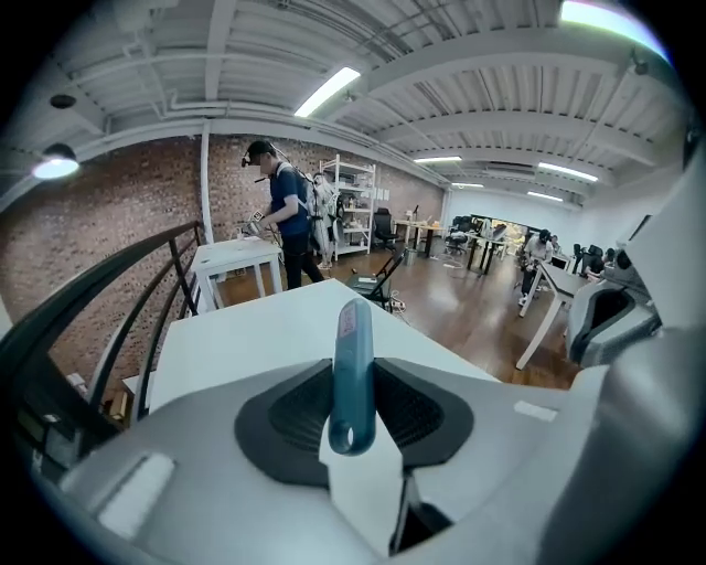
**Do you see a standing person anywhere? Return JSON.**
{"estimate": true}

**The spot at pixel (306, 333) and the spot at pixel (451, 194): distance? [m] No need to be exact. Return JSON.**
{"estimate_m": 7.6}

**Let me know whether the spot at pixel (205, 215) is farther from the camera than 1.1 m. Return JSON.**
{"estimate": true}

